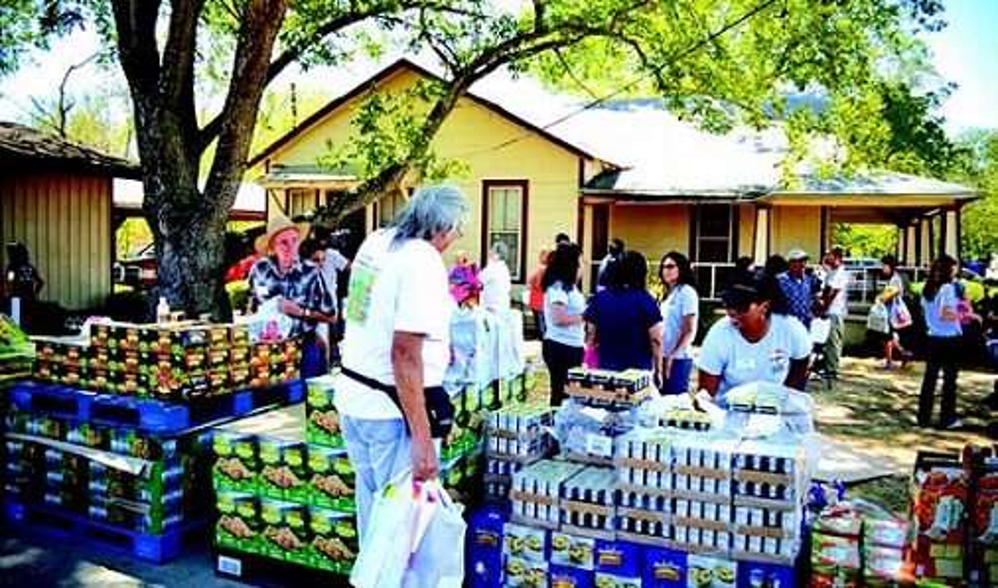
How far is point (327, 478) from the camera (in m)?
4.742
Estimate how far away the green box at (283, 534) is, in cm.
483.2
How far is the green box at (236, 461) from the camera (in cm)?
499.8
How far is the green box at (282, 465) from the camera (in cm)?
487.1
